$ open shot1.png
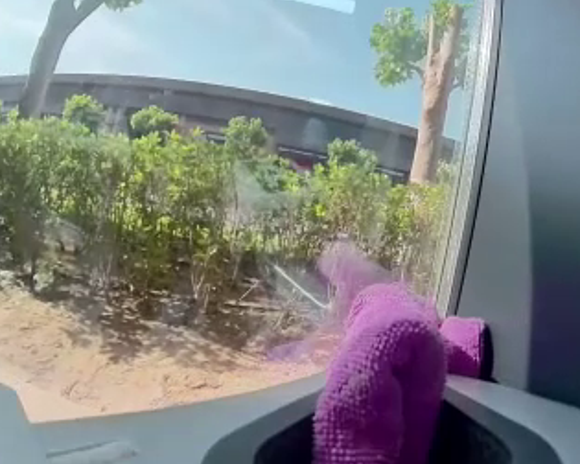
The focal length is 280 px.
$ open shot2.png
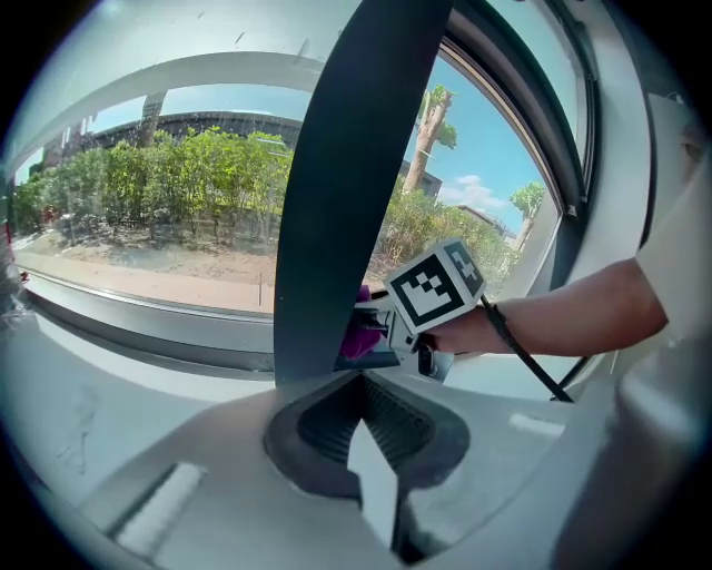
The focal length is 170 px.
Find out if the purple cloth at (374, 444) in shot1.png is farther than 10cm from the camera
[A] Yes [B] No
B
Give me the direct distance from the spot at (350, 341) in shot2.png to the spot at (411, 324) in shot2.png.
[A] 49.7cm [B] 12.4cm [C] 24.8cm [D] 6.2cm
B
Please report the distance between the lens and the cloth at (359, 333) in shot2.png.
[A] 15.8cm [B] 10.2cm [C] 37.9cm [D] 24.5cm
D
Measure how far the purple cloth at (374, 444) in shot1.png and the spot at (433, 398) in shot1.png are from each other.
2.0cm
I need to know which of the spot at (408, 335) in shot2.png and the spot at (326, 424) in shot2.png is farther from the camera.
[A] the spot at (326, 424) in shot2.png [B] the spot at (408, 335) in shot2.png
B
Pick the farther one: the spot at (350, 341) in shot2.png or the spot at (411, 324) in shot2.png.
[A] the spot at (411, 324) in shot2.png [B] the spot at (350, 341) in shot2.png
B
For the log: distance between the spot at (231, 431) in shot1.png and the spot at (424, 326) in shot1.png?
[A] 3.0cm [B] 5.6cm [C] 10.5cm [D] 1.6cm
B
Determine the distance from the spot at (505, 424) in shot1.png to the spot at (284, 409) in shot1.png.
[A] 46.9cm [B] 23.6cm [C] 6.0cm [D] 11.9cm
C
